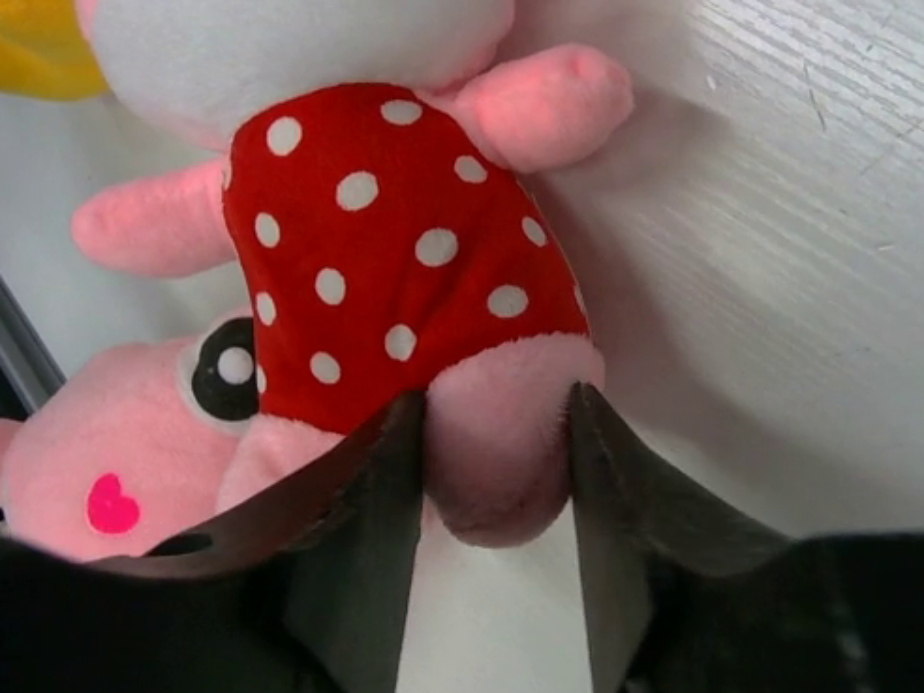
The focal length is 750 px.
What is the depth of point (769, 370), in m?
0.166
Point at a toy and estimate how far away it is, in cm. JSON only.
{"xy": [292, 8], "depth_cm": 13.8}
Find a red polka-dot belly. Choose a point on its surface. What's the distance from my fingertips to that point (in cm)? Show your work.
Where the fingertips would meet: at (497, 402), depth ≈ 14.9 cm
Red polka-dot belly: at (400, 258), depth ≈ 13.8 cm
Forward = object depth - fingertip depth = 13.8 - 14.9 = -1.1 cm
Right of the fingertips ≈ -1.8 cm
Down from the fingertips ≈ -2.8 cm
Distance = sqrt(forward^2 + right^2 + down^2) = sqrt((-1.1)^2 + (-1.8)^2 + (-2.8)^2) = 3.5 cm
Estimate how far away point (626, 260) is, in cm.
18.5
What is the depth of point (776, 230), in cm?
16.2
